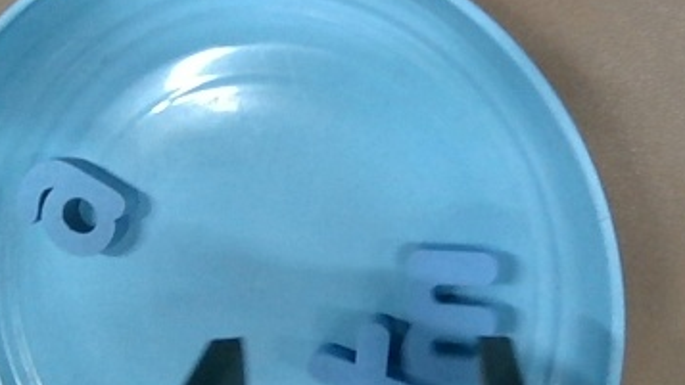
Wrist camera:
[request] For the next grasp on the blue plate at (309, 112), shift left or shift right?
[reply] left
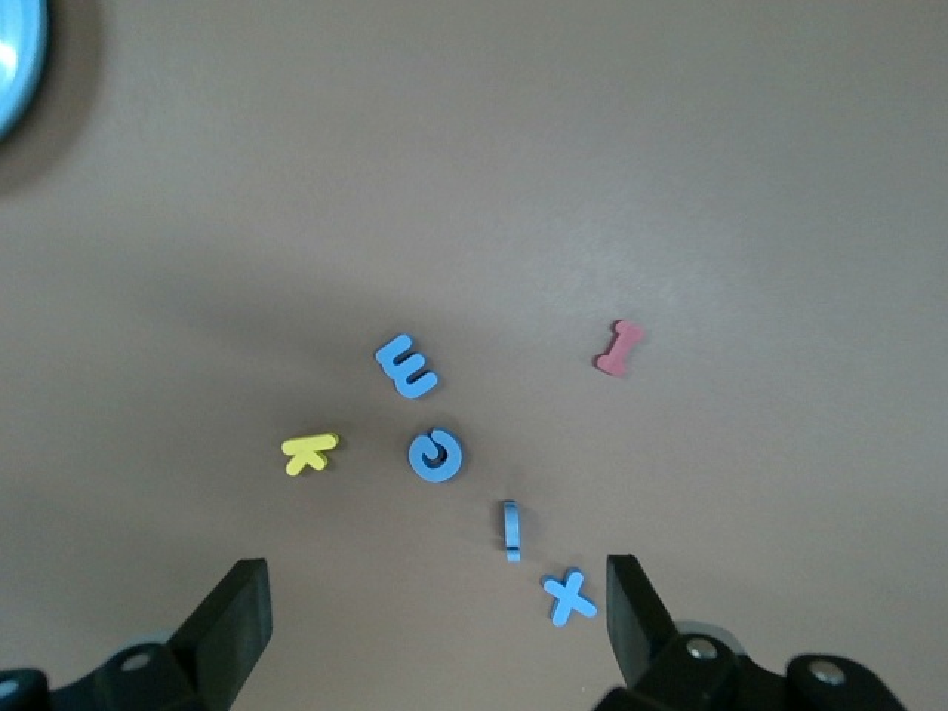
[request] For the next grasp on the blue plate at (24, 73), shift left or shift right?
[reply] left
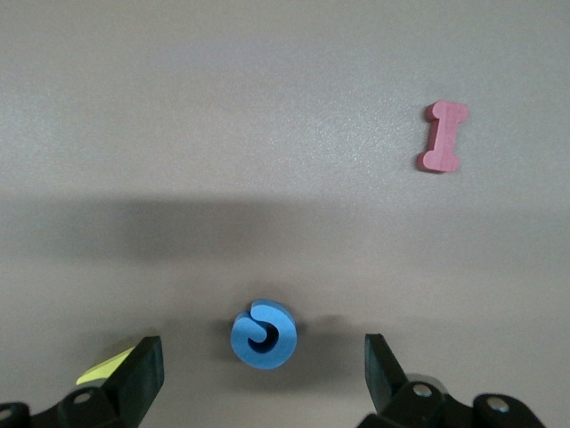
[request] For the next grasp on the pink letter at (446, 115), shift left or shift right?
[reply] right
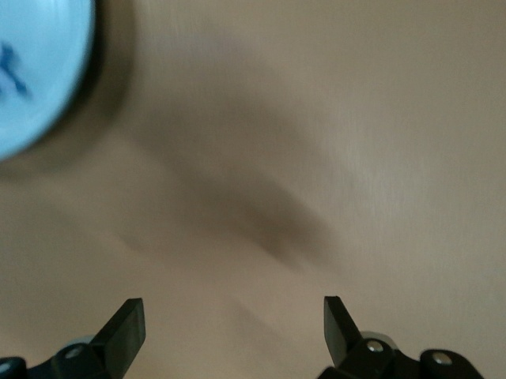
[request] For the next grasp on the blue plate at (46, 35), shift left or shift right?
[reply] left
